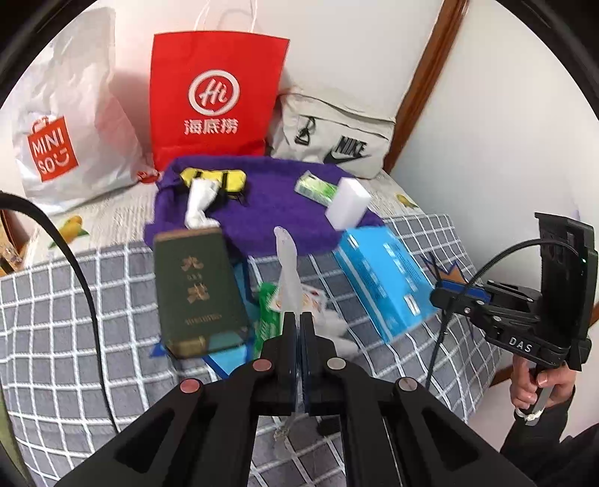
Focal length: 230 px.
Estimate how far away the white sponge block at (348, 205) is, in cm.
37.9
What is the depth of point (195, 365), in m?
0.201
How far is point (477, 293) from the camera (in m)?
0.165
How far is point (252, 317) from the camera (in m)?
0.251
